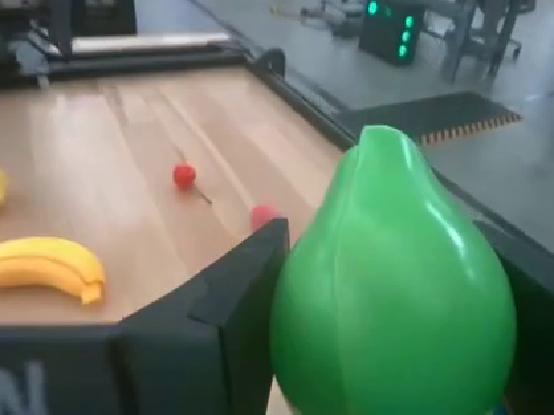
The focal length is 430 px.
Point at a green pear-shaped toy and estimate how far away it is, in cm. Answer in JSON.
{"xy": [394, 322], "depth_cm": 6.8}
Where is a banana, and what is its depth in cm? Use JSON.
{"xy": [29, 261], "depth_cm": 31.4}
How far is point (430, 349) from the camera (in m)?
0.067
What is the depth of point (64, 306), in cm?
31.7
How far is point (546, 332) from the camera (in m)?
0.070
